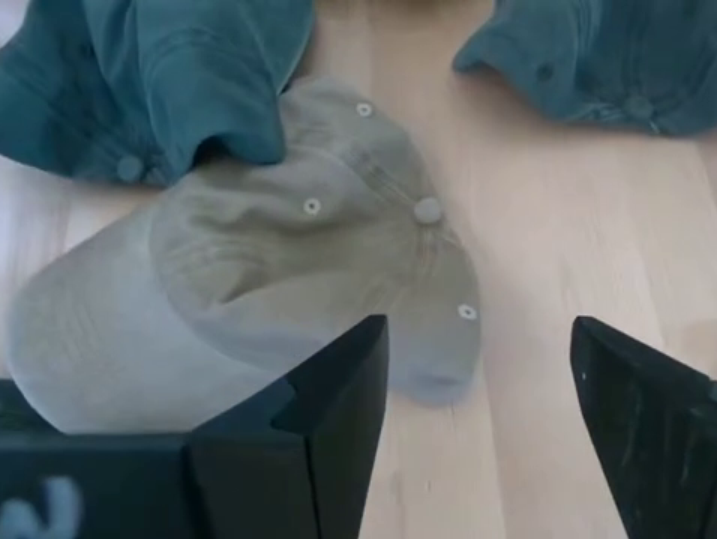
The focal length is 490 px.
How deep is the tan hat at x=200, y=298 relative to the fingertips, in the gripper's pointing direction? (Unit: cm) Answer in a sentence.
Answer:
Along the gripper's pointing direction, the tan hat at x=200, y=298 lies ahead of the fingertips by 9.2 cm.
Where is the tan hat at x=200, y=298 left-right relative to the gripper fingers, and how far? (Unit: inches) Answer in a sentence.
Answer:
Seen from the wrist camera, the tan hat at x=200, y=298 is offset from the fingertips by 4.3 in to the left.
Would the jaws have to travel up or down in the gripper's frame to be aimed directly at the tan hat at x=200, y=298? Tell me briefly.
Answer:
You'd move down.
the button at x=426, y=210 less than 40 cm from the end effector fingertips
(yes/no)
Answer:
yes
